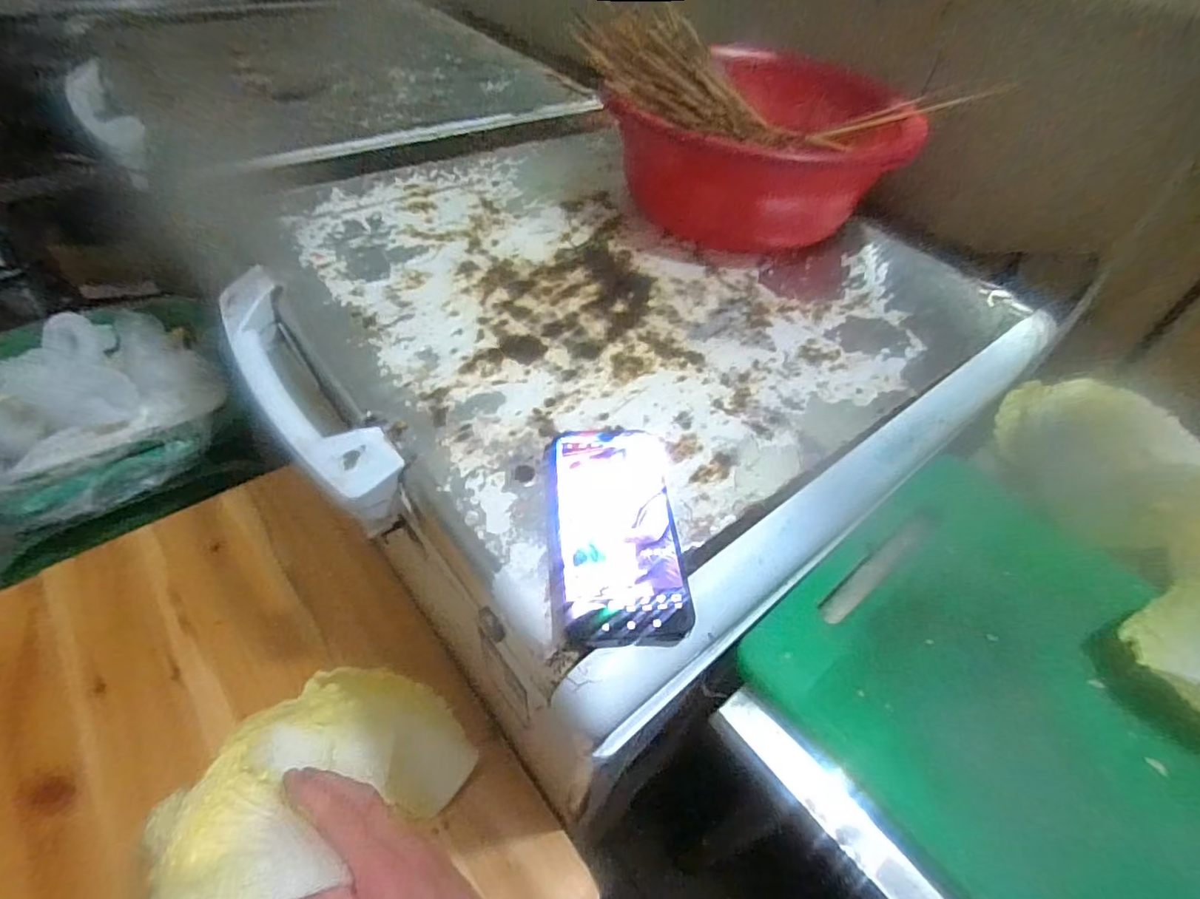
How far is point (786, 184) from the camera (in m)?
0.641
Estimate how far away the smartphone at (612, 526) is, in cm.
37.7
